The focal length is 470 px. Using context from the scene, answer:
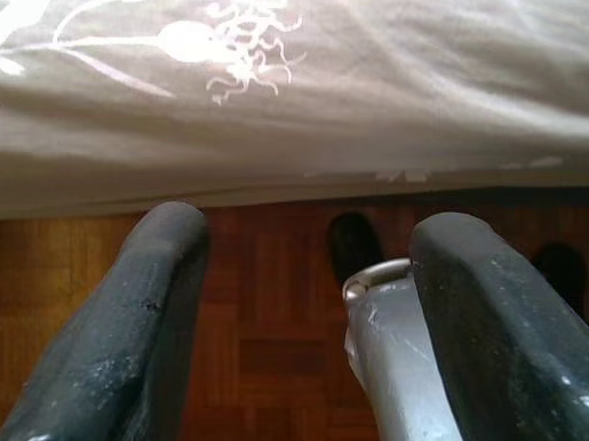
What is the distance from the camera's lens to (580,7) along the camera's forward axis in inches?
8.41

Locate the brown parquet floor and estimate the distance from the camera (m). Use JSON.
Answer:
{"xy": [255, 333], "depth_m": 0.724}

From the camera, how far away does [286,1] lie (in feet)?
0.722

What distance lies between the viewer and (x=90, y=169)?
0.829ft

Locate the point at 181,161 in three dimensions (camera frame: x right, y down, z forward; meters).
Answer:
(-0.062, -0.032, 0.249)

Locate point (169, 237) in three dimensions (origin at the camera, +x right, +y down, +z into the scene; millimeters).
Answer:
(-22, 3, 81)

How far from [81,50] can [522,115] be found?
0.728 feet

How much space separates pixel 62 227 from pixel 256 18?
617 millimetres

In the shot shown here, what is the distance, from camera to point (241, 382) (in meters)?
0.732

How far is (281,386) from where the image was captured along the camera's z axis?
72.8cm

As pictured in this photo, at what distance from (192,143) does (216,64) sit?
0.043 metres

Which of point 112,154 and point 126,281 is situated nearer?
point 126,281

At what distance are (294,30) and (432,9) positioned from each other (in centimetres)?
6.6

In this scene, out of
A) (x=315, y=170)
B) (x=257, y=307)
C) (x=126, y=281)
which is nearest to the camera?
(x=126, y=281)

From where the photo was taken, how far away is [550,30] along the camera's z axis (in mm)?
214

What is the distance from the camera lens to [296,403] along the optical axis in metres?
0.730

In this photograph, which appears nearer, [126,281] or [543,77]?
[126,281]

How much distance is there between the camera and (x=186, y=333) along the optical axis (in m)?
0.078
